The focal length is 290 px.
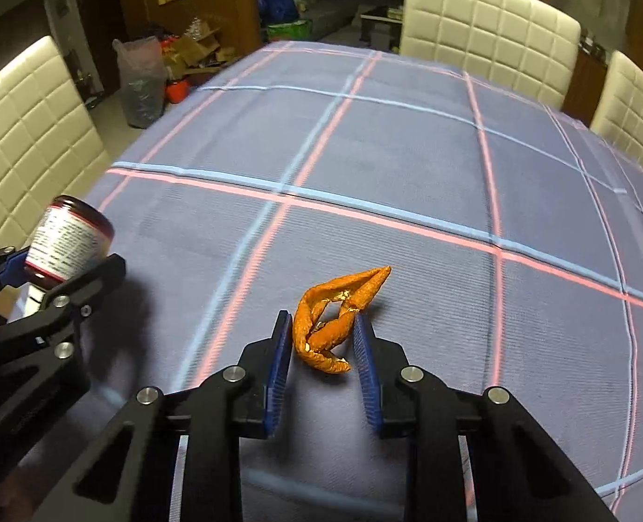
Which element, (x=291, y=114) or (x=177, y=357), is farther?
(x=291, y=114)

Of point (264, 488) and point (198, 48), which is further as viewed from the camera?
point (198, 48)

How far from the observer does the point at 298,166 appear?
0.21 meters

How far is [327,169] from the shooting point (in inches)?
8.33

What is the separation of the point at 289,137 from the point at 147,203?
0.13 meters

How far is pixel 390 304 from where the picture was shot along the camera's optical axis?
15.3 cm

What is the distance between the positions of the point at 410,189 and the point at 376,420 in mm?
172

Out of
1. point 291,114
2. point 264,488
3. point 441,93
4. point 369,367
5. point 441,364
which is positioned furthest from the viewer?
point 441,93

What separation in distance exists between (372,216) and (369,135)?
9.7cm

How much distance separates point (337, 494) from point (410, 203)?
0.18 m

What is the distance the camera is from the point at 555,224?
0.607 feet

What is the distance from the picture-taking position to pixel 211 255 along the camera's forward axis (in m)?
0.17

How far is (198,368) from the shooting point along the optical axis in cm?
13.4

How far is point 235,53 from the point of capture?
171.4 centimetres

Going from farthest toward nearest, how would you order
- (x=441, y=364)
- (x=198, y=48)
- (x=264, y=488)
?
(x=198, y=48) > (x=441, y=364) > (x=264, y=488)

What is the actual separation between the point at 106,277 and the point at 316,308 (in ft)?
0.34

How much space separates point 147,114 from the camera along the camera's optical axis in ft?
5.40

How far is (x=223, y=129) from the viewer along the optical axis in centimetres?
24.8

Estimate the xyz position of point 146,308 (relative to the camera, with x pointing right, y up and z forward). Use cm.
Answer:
(-10.7, -2.9, 15.1)

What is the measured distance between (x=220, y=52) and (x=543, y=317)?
2.37m

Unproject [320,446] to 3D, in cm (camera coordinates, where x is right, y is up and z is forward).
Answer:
(0.0, -8.7, 11.5)

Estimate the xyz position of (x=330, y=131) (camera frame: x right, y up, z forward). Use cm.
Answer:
(0.8, 11.5, 23.9)

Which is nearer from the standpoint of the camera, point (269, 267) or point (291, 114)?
point (269, 267)
